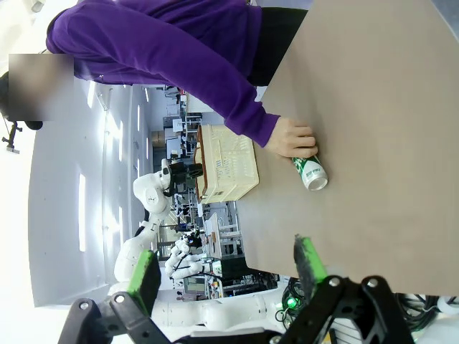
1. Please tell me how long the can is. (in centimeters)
7.5 centimetres
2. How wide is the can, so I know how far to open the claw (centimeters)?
4.7 centimetres
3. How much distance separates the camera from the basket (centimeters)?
96.4 centimetres
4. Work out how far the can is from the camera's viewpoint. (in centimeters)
50.6 centimetres
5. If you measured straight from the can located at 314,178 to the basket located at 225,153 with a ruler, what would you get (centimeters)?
50.3 centimetres
